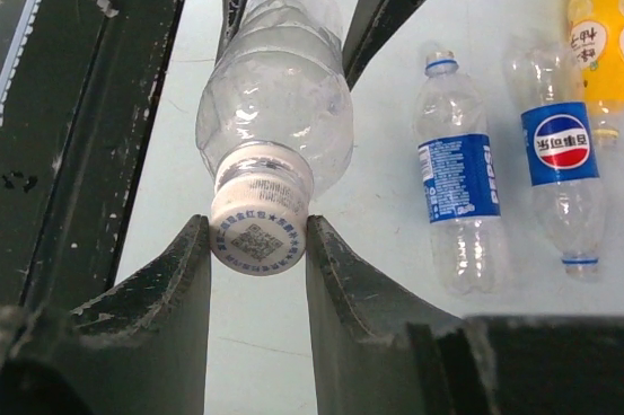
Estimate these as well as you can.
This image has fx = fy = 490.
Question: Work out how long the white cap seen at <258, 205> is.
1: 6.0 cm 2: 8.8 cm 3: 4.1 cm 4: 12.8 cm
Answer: 3: 4.1 cm

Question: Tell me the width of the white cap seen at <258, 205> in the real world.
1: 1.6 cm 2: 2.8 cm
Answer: 2: 2.8 cm

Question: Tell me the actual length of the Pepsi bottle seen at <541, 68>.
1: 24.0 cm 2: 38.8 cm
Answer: 1: 24.0 cm

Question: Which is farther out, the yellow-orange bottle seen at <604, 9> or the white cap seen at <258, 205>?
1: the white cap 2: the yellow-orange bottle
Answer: 2: the yellow-orange bottle

